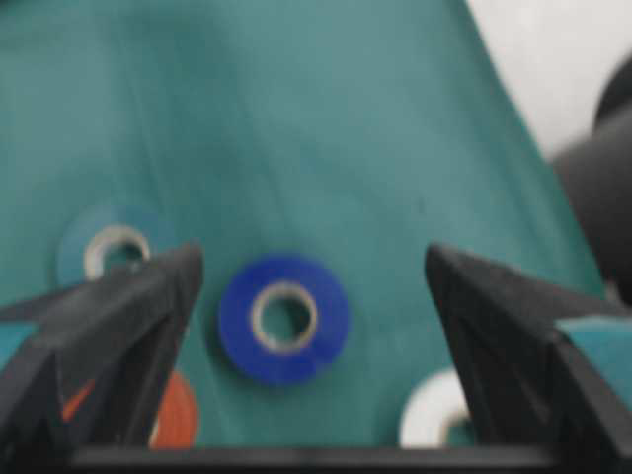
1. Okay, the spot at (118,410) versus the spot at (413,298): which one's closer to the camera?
the spot at (118,410)
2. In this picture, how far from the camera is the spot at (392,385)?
0.374 m
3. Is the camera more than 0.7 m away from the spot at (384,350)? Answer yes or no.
no
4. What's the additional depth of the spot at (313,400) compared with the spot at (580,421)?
0.283 m
